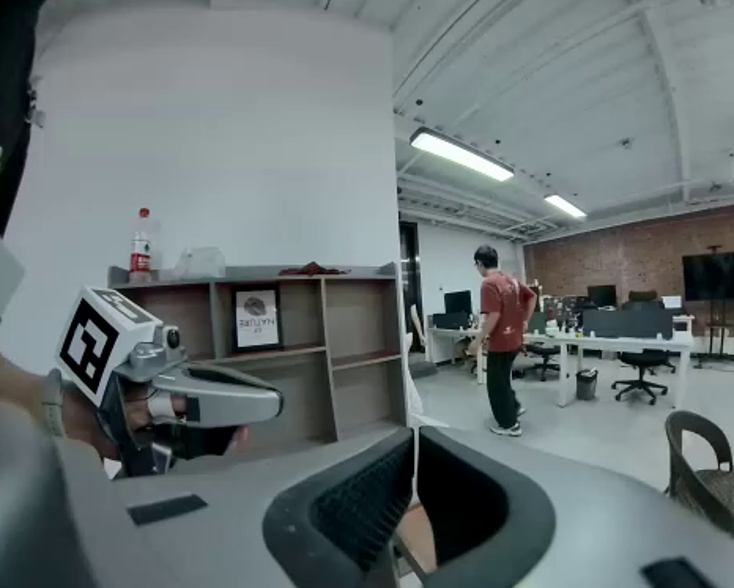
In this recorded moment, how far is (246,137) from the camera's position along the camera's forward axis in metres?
0.809

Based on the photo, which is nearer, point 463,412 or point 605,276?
point 463,412

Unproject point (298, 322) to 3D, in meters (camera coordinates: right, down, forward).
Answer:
(-0.239, 0.096, 0.823)

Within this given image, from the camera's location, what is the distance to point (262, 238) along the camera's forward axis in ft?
2.657

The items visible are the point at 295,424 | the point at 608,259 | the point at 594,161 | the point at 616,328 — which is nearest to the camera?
the point at 295,424

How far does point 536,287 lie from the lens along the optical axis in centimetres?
226.4

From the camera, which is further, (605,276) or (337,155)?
(605,276)

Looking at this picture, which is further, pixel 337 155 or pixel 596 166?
pixel 596 166

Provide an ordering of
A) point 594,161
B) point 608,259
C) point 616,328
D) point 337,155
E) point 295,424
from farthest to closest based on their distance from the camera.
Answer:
1. point 608,259
2. point 594,161
3. point 616,328
4. point 337,155
5. point 295,424

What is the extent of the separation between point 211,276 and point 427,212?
12.733ft

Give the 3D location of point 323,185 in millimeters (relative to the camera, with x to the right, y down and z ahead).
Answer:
(-177, -424, 907)

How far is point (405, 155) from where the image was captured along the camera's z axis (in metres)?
2.612

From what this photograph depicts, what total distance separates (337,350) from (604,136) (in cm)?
343.7

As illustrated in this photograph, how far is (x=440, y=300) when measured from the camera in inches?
175.06

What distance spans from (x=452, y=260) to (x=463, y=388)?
8.667ft

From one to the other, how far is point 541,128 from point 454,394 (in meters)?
3.361

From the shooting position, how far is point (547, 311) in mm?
2128

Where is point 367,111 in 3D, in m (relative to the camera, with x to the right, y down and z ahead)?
(-0.027, -0.876, 1.008)

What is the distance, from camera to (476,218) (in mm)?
4353

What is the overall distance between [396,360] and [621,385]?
10.950ft

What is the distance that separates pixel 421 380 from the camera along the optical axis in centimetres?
363.5

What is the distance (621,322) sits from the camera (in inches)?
52.80

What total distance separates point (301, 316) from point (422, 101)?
2123 mm
